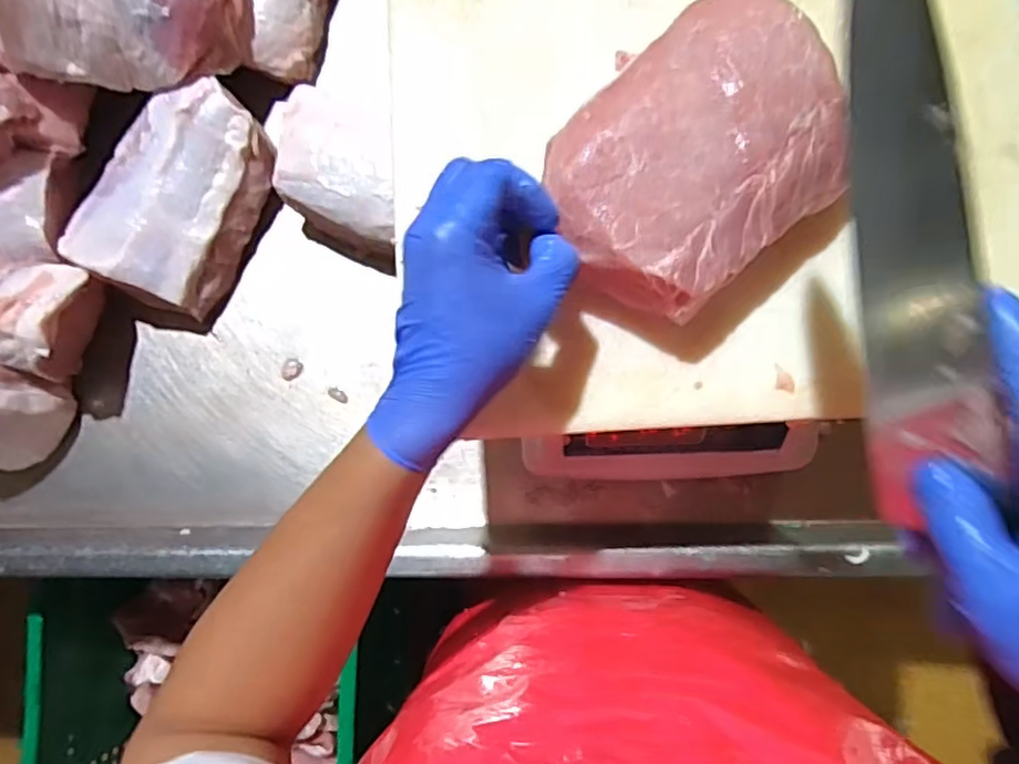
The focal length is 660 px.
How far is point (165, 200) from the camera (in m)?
0.541
